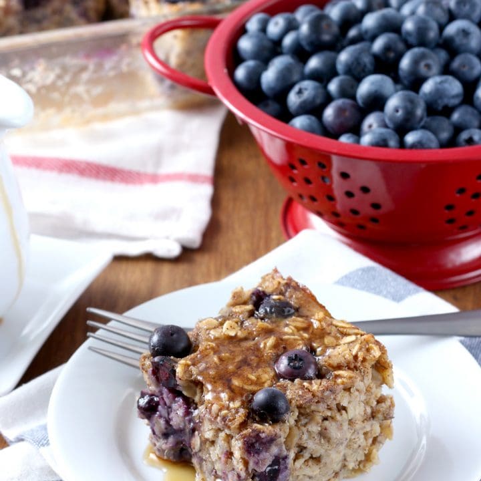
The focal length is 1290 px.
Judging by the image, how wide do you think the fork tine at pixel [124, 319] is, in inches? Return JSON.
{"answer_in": 0.1}
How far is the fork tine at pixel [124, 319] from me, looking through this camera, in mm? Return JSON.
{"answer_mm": 428}
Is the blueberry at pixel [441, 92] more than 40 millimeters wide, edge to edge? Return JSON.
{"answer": false}
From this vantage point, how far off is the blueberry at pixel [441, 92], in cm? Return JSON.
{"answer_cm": 45.7}
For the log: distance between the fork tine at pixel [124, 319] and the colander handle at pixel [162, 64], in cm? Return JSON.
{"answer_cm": 11.2}
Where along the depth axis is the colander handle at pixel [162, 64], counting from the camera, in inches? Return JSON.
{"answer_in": 19.3}
